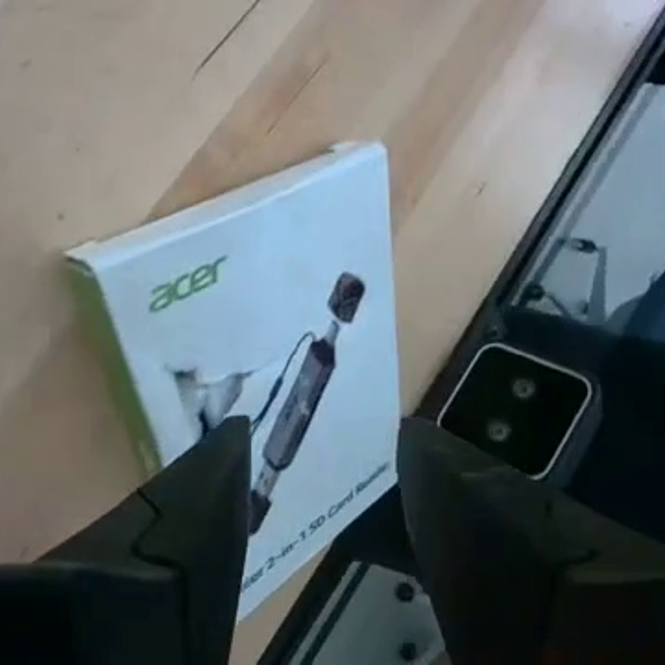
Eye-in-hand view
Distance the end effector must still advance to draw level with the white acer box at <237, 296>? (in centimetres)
3.3cm
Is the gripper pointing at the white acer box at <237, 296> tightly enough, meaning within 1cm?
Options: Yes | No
No
